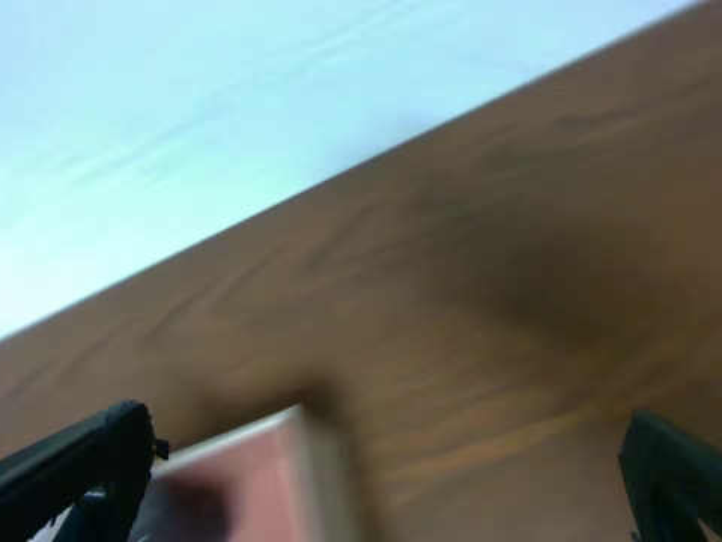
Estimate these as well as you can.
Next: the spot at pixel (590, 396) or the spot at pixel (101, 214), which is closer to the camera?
the spot at pixel (590, 396)

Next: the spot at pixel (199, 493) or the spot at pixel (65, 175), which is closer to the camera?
the spot at pixel (199, 493)

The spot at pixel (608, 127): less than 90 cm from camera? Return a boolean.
true

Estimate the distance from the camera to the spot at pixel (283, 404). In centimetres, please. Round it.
45 cm

